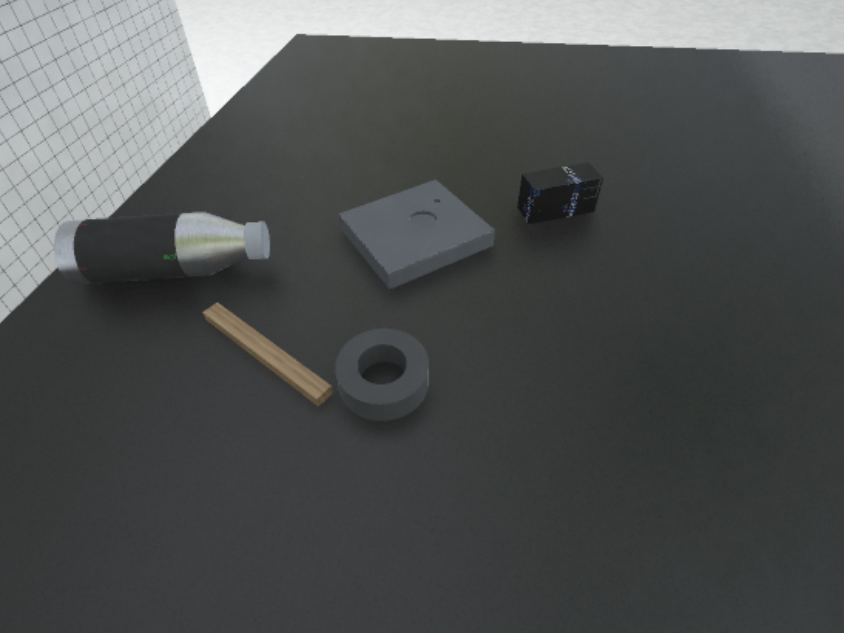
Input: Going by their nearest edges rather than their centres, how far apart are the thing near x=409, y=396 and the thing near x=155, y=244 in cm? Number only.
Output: 11
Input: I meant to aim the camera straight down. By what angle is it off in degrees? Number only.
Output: 42
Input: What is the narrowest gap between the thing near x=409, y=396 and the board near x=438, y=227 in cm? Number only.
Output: 6
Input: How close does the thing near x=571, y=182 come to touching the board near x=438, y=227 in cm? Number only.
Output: 4
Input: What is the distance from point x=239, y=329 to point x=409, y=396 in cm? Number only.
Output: 14
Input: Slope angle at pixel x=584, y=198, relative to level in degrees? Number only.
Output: 90
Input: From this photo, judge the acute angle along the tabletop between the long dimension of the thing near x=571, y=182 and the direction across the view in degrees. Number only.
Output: 16
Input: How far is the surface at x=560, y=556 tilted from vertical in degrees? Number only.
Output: 90
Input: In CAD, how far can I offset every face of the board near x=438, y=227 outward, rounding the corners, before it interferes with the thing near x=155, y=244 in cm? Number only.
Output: 6
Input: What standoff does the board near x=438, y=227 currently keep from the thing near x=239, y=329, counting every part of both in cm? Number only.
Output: 10
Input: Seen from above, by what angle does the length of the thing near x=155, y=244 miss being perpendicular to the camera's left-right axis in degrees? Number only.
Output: 85
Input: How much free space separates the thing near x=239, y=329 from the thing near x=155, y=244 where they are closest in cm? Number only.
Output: 3
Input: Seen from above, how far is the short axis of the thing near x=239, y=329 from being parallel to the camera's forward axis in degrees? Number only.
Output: 38
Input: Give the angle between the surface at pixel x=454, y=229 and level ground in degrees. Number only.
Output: 0
